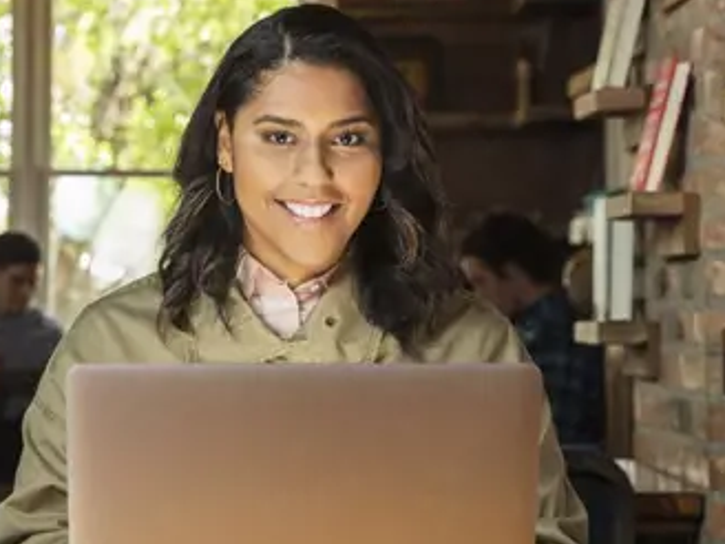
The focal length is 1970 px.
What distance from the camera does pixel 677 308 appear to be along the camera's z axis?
135 inches

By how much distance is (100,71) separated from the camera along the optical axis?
6926 mm

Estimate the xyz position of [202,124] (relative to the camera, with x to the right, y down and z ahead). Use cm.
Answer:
(-17, -16, 214)

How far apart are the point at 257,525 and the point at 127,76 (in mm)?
5671

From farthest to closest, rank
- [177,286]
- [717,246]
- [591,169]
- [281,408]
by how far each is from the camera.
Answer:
[591,169]
[717,246]
[177,286]
[281,408]

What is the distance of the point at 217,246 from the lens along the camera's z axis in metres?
2.13

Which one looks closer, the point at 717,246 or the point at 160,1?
the point at 717,246

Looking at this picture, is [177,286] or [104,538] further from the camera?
[177,286]

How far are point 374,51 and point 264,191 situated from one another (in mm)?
192

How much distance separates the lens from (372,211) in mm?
2127

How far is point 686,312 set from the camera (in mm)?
3359

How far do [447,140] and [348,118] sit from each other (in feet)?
15.8

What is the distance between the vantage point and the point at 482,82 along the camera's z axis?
6.84m

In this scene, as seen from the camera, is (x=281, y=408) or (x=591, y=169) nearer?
(x=281, y=408)

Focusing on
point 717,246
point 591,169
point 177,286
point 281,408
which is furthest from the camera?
point 591,169

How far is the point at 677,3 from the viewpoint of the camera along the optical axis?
134 inches

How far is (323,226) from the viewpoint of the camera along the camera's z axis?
79.3 inches

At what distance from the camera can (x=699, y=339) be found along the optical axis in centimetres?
328

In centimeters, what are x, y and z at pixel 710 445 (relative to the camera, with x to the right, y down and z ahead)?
(55, 28, 320)

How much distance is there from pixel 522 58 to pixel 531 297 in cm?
200

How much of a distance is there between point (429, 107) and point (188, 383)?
17.8 ft

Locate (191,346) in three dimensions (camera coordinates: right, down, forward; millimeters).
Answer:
(-185, 80, 2127)

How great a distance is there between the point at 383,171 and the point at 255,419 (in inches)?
29.7
